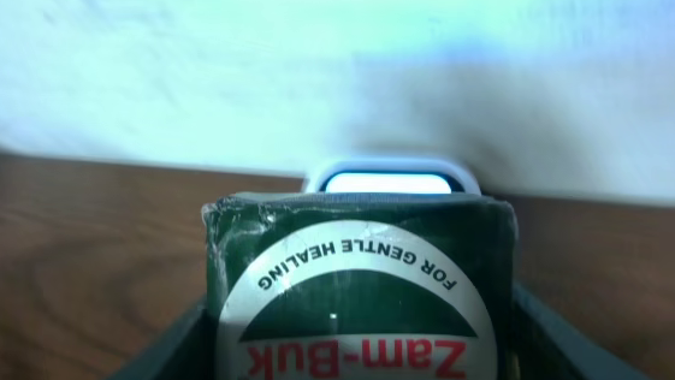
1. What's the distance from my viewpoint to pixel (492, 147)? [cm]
24.0 centimetres.
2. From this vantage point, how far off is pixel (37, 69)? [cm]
25.5 centimetres.
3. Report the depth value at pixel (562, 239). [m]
0.243 metres.
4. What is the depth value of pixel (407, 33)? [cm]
18.2 centimetres.
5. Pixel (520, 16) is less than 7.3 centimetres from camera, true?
No.
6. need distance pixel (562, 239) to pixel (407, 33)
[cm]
16.4 centimetres.
